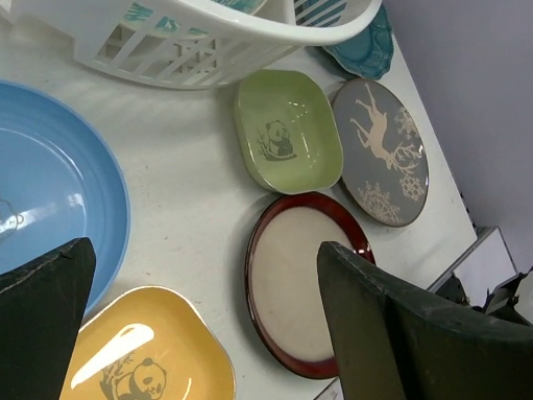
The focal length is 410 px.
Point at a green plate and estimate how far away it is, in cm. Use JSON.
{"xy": [285, 123], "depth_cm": 49.9}
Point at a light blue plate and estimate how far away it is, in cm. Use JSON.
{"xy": [4, 175], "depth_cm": 31.5}
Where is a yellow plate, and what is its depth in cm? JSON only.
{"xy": [150, 381], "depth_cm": 34.4}
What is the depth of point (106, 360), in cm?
32.8
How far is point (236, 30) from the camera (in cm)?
28.0
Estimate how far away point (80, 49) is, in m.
0.341
